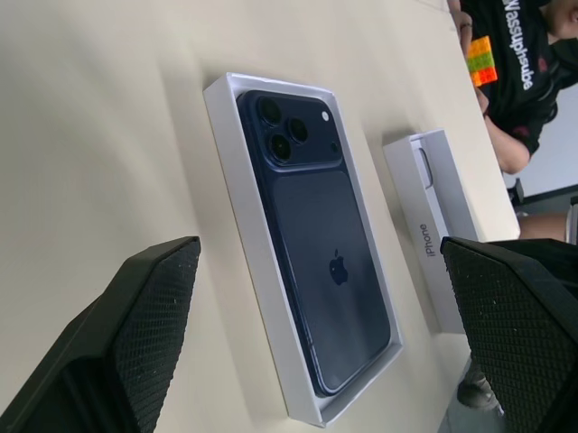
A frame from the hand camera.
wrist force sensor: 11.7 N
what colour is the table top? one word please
cream
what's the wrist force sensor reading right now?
the wrist force sensor reads 11.7 N.
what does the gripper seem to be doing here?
probably packing or unpacking a phone
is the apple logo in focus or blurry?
fairly sharp, in focus
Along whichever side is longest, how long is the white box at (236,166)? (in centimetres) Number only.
17.2
